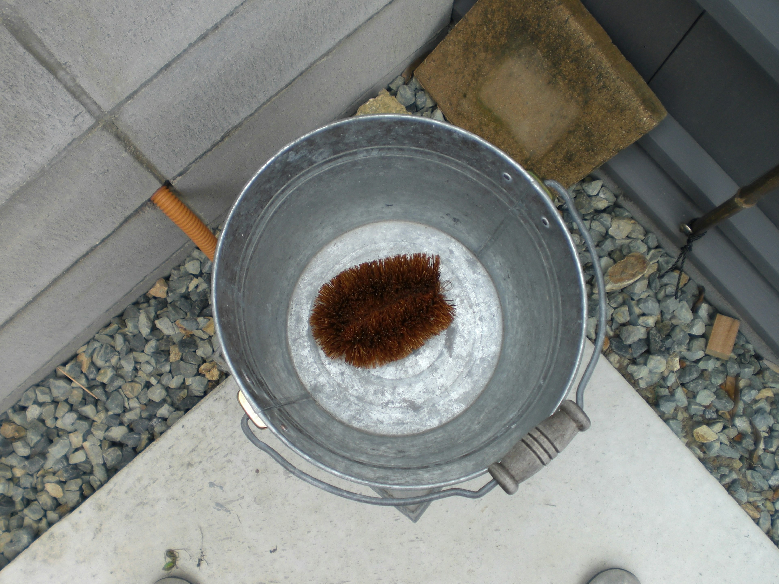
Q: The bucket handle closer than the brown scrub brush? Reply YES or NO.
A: YES
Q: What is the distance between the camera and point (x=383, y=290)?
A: roughly 54.6 cm
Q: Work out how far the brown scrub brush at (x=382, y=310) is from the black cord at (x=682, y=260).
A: roughly 34.1 cm
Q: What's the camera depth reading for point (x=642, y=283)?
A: roughly 62.5 cm
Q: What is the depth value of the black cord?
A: roughly 61.7 cm
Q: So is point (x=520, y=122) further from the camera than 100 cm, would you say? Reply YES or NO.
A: NO
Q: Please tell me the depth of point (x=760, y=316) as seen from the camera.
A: roughly 60.1 cm
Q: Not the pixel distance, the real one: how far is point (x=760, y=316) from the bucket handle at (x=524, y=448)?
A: roughly 36.9 cm
